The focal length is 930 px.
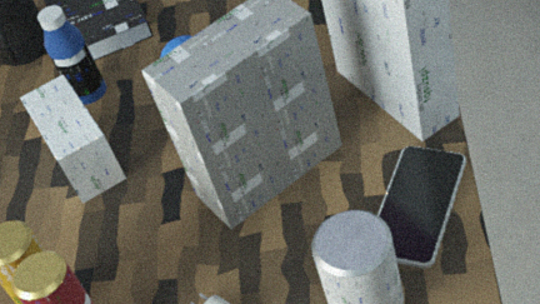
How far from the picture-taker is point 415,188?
3.280 ft

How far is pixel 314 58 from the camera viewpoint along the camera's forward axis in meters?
0.961

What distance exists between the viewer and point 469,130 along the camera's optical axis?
2.203 metres

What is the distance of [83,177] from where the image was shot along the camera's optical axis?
107.5 centimetres

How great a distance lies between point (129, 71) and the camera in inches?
48.64

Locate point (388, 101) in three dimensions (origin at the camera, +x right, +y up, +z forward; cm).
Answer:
(13.7, 5.8, 107.0)

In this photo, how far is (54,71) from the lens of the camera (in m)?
1.268

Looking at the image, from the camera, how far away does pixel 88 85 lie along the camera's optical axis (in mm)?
1190

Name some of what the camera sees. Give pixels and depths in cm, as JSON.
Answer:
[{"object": "box", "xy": [248, 104], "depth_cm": 93.6}, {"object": "mug", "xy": [6, 16], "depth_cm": 123.0}, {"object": "bottle", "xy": [71, 55], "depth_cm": 115.0}]

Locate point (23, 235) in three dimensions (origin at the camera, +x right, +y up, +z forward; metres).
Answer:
(-0.237, -0.080, 0.906)

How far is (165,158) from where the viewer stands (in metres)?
1.119

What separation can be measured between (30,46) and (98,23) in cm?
9.7

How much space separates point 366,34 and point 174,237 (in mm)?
308

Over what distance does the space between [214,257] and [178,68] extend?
0.220m

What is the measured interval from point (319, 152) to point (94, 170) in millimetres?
259
